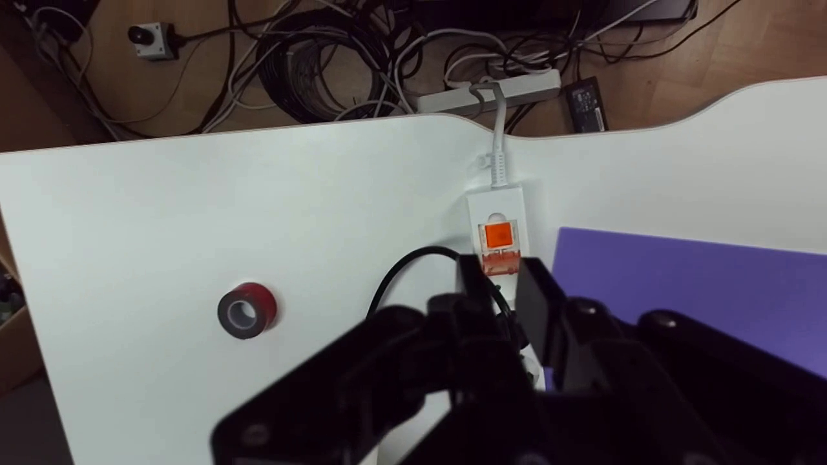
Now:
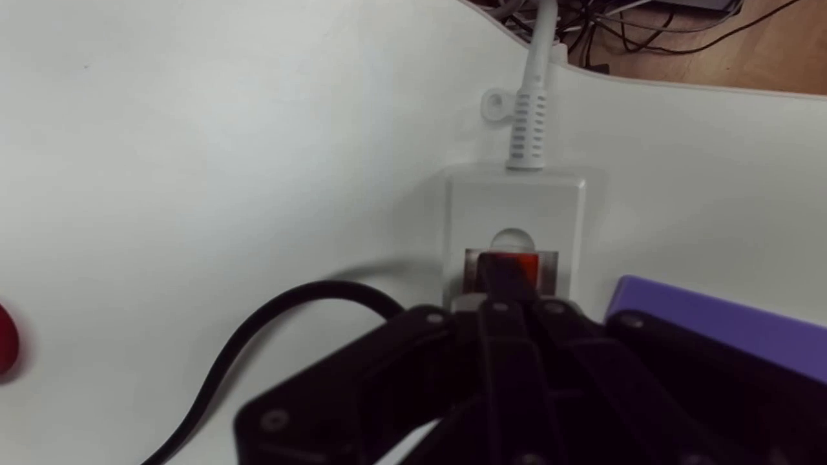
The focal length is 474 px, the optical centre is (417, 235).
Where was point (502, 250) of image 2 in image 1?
[493, 223]
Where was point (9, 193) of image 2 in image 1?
[272, 235]
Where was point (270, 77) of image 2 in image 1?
[383, 165]
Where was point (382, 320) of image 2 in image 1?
[448, 267]
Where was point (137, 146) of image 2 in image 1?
[327, 205]
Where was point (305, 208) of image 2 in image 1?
[405, 219]
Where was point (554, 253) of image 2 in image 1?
[515, 220]
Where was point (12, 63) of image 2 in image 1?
[273, 178]
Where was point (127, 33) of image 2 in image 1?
[321, 157]
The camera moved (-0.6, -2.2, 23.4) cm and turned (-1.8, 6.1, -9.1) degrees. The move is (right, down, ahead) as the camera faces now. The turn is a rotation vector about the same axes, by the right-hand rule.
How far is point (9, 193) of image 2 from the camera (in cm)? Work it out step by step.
In image 1: (272, 235)
Lens distortion: small
With the camera's turn undone = (272, 235) rotated by (1.8, -6.1, 9.1) degrees = (218, 192)
Disparity in x = 218 - 9 = 209 px
Pixels from centre = 218 - 417 = -199 px
Depth = (focal length * move right - pixels from centre * move ahead) / disparity = (474 * (-0.6) - (-199) * 23.4) / 209 = (-284.4 - (-4656.6)) / 209 = 4372.2 / 209 = 20.9 cm
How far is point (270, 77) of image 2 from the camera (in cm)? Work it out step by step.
In image 1: (383, 165)
Lens distortion: small
With the camera's turn undone = (383, 165) rotated by (1.8, -6.1, 9.1) degrees = (345, 140)
Disparity in x = 345 - 270 = 75 px
Pixels from centre = 345 - 417 = -72 px
Depth = (focal length * move right - pixels from centre * move ahead) / disparity = (474 * (-0.6) - (-72) * 23.4) / 75 = (-284.4 - (-1684.8)) / 75 = 1400.4 / 75 = 18.7 cm
